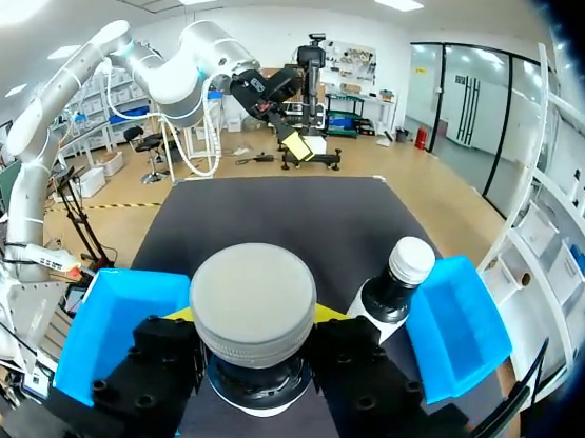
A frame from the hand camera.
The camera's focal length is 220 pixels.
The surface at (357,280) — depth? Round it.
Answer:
About 0.38 m.
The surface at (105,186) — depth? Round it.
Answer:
About 2.00 m.
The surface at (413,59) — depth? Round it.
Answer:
About 3.31 m.
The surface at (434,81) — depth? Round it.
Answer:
About 3.02 m.
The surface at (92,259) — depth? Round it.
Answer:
About 1.12 m.
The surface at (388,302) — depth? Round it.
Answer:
About 0.18 m.
